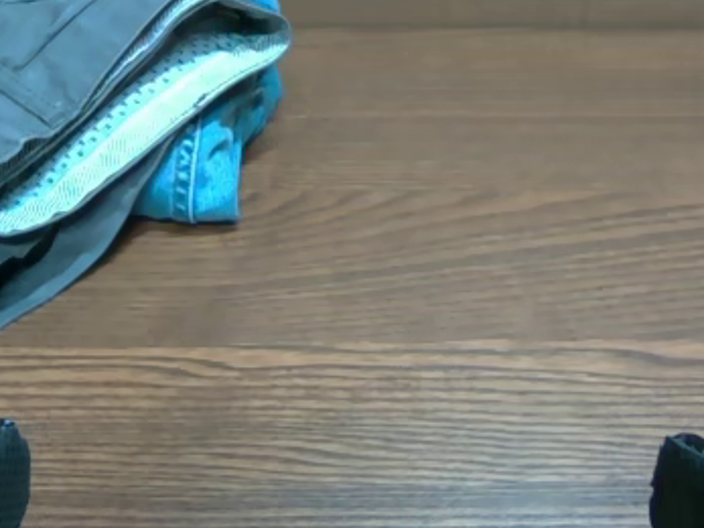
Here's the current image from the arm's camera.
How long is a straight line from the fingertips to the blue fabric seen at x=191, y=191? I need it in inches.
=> 11
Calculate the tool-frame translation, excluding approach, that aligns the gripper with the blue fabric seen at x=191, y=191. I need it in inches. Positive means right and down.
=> (-3, 3)
